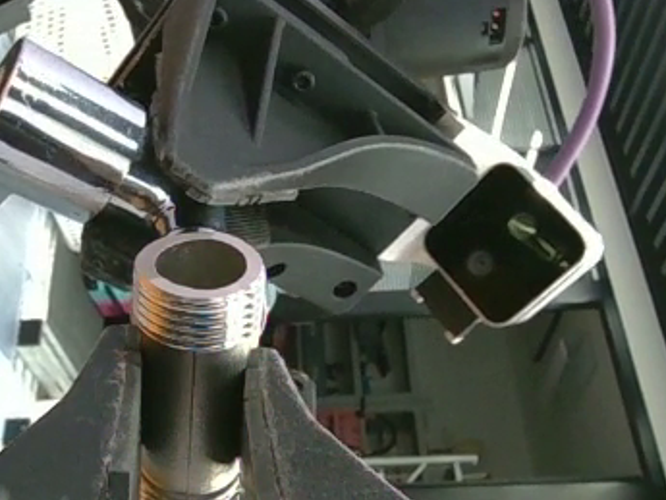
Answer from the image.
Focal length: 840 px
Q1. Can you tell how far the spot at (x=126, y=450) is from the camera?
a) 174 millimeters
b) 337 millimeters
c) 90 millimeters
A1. c

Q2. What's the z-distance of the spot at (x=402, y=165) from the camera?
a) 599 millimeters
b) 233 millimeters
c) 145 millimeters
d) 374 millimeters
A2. b

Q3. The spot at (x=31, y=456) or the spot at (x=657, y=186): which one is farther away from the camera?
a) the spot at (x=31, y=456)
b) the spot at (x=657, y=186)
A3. b

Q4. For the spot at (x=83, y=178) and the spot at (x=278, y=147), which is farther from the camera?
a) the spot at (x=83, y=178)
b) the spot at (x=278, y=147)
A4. b

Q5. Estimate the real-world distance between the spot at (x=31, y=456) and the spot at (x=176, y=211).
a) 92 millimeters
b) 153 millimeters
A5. a

